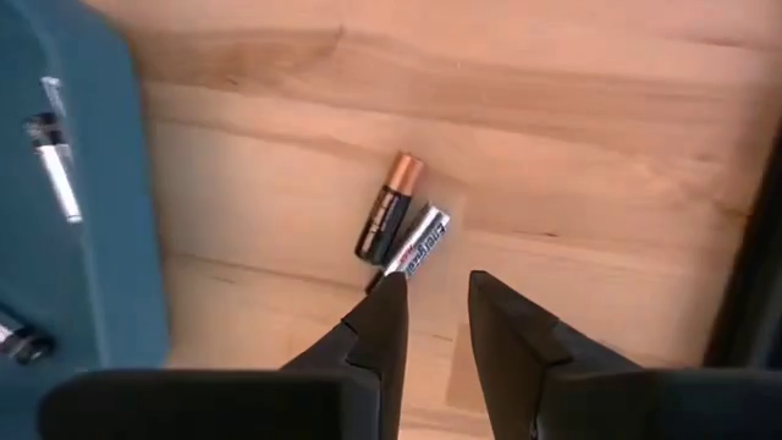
Query: What's the approach distance from the fingertips to the lighter teal bin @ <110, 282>? No need to be exact.
Result: approx. 4 cm
Query: What horizontal-and-vertical displacement aligns the gripper with the battery @ <26, 344>? No need to be exact.
Result: left: 20 cm, down: 7 cm
Query: Which way is the lighter teal bin from the fingertips, left or right, and how far? No need to be exact.
Result: left: 12 cm
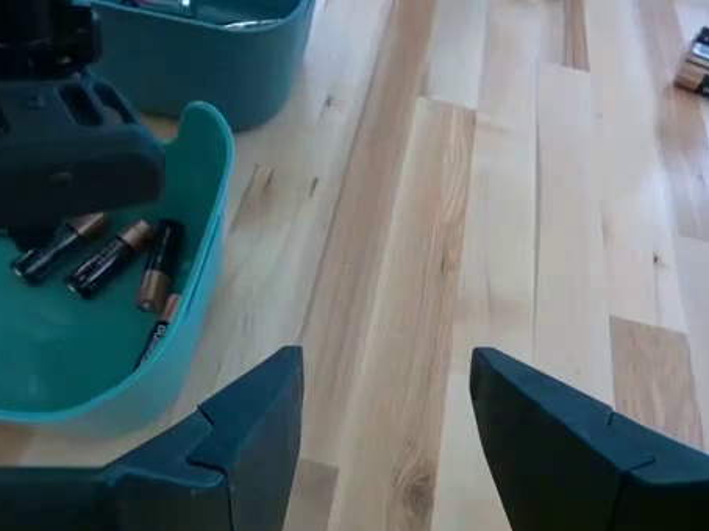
Query: What's the approach distance from the fingertips to the darker teal bin @ <178, 60>? No need to be exact.
Result: approx. 20 cm
Query: What horizontal-and-vertical displacement aligns the gripper with the darker teal bin @ <178, 60>? No need to be exact.
Result: left: 10 cm, up: 8 cm
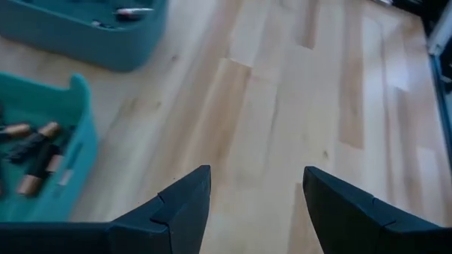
Query: What's the approach distance from the fingertips to the Duracell battery @ <31, 144>? No need to be exact.
Result: approx. 11 cm
Query: What horizontal-and-vertical displacement aligns the gripper with the darker teal bin @ <48, 23>? No need to be exact.
Result: left: 19 cm, up: 8 cm
